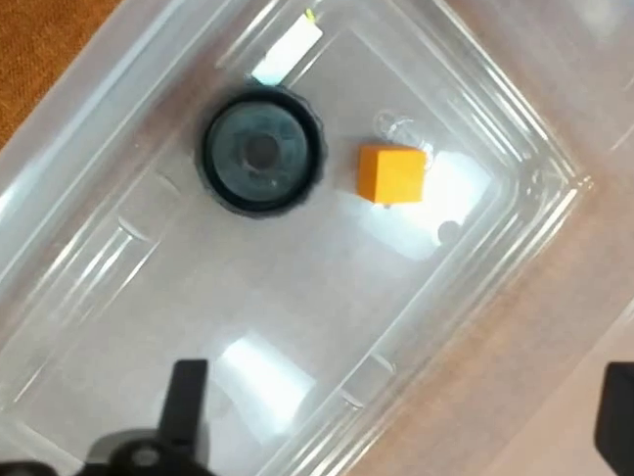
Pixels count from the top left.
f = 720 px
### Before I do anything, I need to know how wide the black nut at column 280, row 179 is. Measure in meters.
0.058 metres

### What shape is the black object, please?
The black object is round, with a ridged outer edge and a small round mark in its centre.

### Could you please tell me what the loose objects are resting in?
They are resting in a clear plastic container.

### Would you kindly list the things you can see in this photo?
I can see a clear plastic bin, a round black cap-like object, an orange cube, and parts of a black gripper at the edges.

